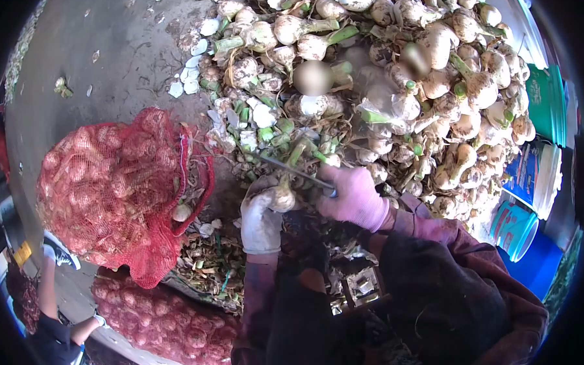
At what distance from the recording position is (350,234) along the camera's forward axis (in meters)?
0.476

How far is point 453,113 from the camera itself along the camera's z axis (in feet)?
0.636

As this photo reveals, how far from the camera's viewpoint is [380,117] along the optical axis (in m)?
0.242

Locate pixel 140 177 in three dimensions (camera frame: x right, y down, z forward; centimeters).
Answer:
(-29.1, -0.9, 30.1)

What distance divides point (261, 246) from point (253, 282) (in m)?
0.062

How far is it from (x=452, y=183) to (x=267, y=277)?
37.4cm

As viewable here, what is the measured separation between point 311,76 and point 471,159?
333 millimetres

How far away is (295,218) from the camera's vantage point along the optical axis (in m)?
0.433

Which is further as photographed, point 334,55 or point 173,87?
point 173,87

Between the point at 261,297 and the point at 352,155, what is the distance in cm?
33.6

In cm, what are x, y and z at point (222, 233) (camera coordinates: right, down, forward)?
(-17.0, 12.6, 45.9)

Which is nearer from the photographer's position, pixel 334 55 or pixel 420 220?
pixel 420 220

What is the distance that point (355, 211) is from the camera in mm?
260

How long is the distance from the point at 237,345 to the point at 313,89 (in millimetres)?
441

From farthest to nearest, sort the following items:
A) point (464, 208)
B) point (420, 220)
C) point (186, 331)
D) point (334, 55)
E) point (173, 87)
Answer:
point (464, 208), point (186, 331), point (173, 87), point (334, 55), point (420, 220)

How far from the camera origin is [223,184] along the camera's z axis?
0.435m

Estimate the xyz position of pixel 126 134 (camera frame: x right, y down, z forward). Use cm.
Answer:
(-35.0, -10.0, 30.3)

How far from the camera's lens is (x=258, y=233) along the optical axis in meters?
0.281

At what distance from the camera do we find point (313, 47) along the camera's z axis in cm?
26.1

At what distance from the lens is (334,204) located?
27.3 centimetres

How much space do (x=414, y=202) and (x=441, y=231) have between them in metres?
0.080

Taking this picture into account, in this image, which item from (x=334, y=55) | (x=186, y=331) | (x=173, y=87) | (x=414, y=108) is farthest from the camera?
(x=186, y=331)

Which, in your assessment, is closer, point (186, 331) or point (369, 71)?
point (369, 71)
